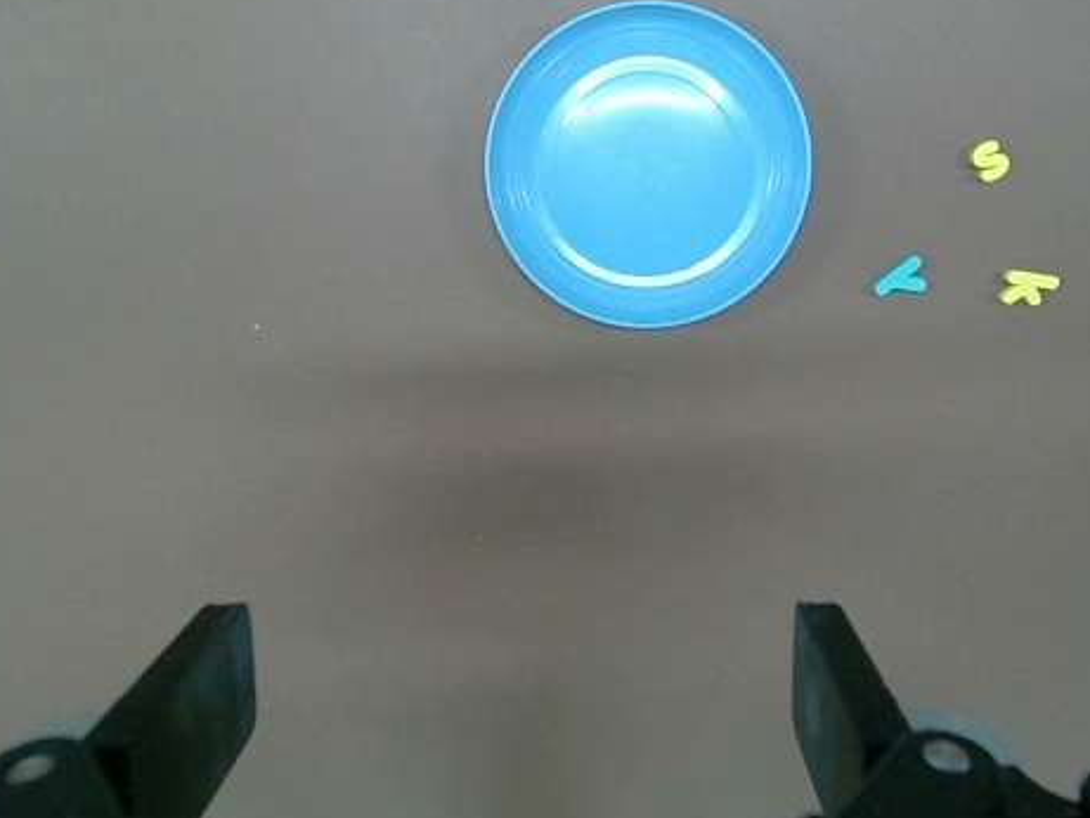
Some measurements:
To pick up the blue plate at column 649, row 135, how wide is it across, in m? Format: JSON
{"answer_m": 0.196}

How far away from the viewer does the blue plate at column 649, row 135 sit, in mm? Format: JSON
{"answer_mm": 571}

